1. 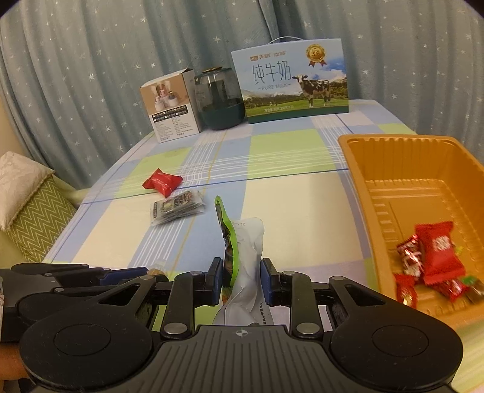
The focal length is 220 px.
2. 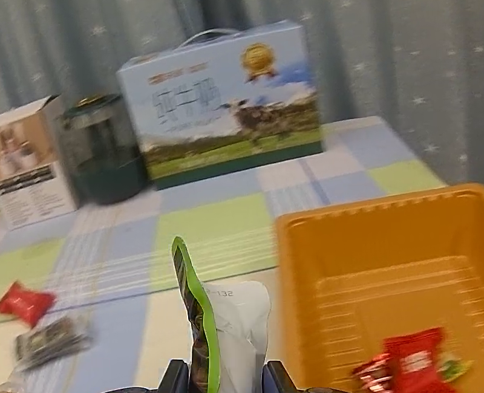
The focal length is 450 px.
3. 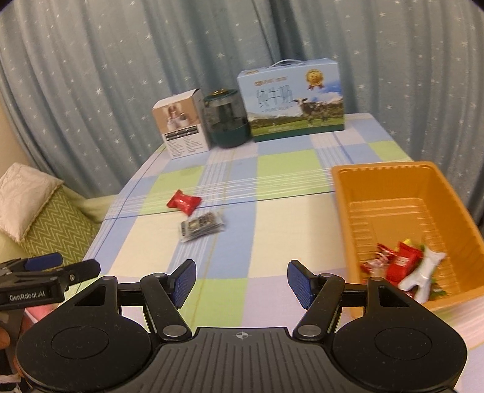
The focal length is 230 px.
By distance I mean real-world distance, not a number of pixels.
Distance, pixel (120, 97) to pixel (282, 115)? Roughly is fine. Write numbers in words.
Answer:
Seventy centimetres
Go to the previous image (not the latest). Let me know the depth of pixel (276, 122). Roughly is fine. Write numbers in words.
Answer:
Sixty-eight centimetres
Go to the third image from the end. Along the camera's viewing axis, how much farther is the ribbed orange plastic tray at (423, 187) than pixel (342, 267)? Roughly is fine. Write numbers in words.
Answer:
Four centimetres
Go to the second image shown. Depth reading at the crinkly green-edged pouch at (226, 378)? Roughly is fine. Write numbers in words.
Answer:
Thirteen centimetres
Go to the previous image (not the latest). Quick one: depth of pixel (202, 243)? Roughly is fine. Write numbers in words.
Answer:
Fifty-four centimetres
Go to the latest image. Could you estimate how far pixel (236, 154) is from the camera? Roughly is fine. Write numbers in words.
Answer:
Sixty-four centimetres
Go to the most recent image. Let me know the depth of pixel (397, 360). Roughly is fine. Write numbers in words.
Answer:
Four centimetres
